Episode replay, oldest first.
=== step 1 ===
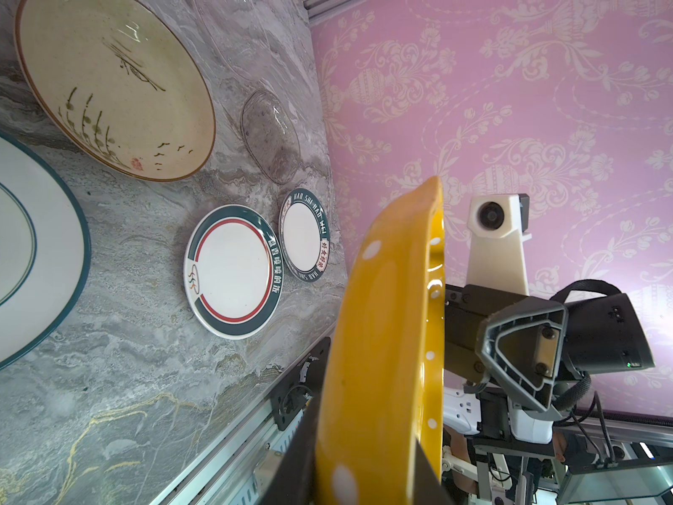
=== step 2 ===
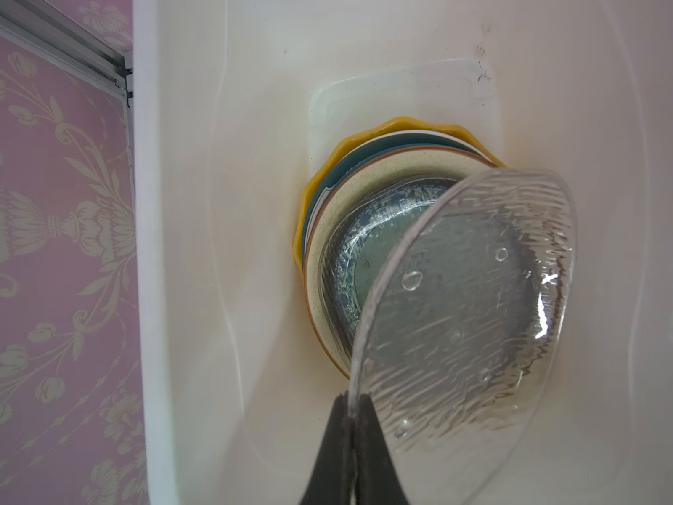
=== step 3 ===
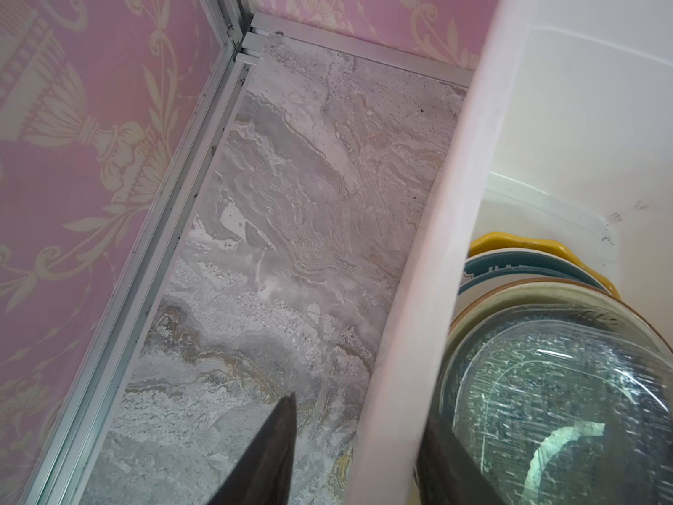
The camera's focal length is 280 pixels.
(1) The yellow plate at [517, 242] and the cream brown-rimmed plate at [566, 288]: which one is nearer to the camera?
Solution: the cream brown-rimmed plate
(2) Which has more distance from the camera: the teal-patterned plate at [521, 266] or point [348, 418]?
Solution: point [348, 418]
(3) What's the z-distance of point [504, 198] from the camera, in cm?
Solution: 27.0 centimeters
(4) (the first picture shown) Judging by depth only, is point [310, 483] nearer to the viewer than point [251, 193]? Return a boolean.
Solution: true
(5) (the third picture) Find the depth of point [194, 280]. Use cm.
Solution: 26.3 centimeters
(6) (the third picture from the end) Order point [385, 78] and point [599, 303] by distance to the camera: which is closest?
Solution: point [599, 303]
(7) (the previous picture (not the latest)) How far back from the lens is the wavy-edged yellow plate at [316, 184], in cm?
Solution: 24.8 centimeters
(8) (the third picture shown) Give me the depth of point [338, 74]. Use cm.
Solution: 30.4 centimeters
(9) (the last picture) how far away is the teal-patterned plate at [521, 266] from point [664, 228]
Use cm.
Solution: 14.3 centimeters
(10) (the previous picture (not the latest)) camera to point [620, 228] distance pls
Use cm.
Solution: 12.4 centimeters
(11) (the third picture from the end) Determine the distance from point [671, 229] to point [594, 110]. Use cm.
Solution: 26.8 centimeters
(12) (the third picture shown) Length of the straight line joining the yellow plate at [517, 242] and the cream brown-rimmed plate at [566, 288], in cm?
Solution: 4.5 centimeters
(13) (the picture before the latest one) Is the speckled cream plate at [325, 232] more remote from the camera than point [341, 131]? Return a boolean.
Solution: false
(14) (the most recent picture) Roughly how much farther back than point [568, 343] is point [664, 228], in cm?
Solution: 4.3 centimeters
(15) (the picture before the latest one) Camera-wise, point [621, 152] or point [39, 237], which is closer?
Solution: point [621, 152]
